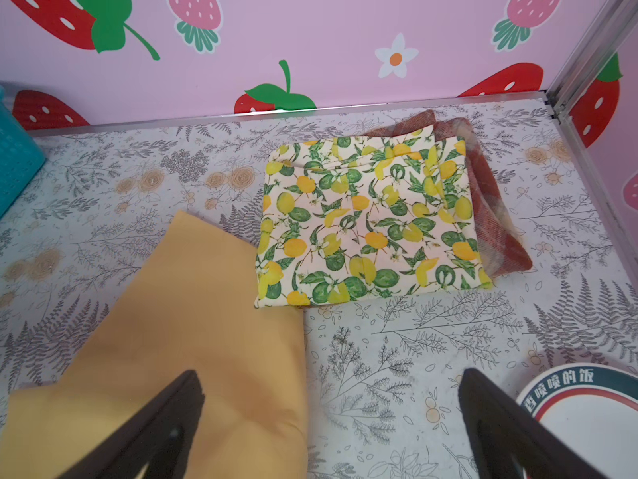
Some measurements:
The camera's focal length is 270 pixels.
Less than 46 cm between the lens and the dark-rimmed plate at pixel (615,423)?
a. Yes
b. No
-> a
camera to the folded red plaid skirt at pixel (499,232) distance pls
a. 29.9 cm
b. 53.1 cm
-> a
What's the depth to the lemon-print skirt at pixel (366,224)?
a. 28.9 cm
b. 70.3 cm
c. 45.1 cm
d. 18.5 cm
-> a
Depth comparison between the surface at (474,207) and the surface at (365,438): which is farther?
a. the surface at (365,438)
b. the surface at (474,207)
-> b
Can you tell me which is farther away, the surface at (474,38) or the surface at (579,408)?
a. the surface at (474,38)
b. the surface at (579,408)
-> a
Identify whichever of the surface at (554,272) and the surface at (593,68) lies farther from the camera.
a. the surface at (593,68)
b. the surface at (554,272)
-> a
